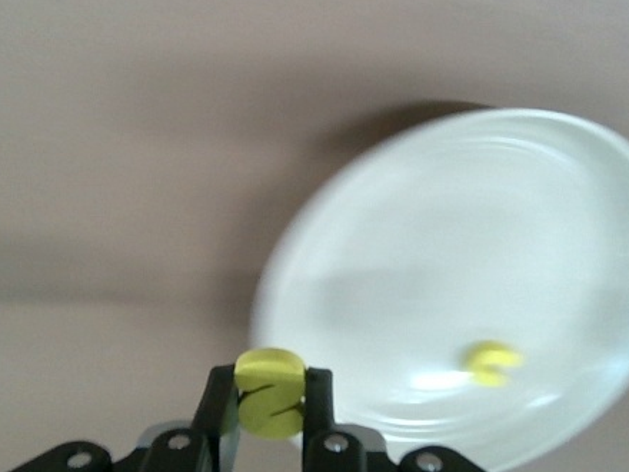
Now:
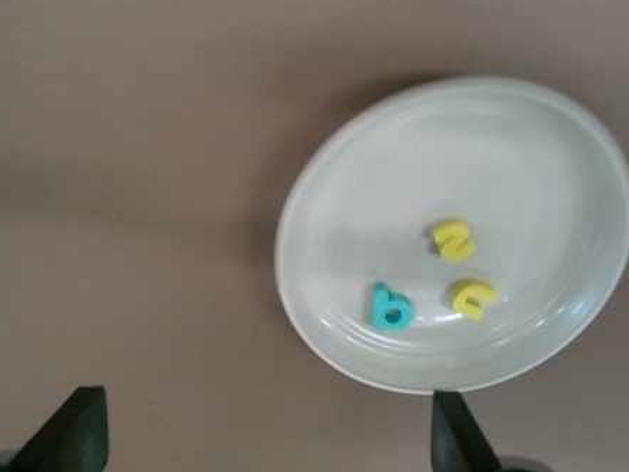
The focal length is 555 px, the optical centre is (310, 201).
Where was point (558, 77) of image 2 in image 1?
[584, 100]
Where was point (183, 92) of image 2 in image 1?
[132, 133]
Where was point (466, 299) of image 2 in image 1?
[484, 365]
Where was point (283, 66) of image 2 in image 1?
[260, 96]
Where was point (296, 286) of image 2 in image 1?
hidden
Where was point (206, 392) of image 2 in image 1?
out of view
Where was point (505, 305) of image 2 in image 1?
[527, 367]
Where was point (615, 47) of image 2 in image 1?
out of view
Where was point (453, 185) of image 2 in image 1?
[469, 232]
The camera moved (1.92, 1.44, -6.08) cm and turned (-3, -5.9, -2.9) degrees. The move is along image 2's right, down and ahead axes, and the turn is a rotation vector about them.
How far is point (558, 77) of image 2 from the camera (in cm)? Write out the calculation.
In image 1: (584, 100)
Lens distortion: small
Without the rotation = (584, 100) rotated by (3, 5.9, 2.9) degrees = (669, 79)
Parallax in x = 669 - 558 = 111 px
Pixels from centre = 669 - 310 = 359 px
Depth = (focal length * move right - pixels from centre * move ahead) / parallax = (555 * 1.92 - 359 * (-6.08)) / 111 = (1065.6 - (-2182.72)) / 111 = 3248.32 / 111 = 29.3 cm
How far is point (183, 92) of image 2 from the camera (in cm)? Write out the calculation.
In image 1: (132, 133)
Lens distortion: small
Without the rotation = (132, 133) rotated by (3, 5.9, 2.9) degrees = (196, 98)
Parallax in x = 196 - 183 = 13 px
Pixels from centre = 196 - 310 = -114 px
Depth = (focal length * move right - pixels from centre * move ahead) / parallax = (555 * 1.92 - (-114) * (-6.08)) / 13 = (1065.6 - 693.12) / 13 = 372.48 / 13 = 28.7 cm
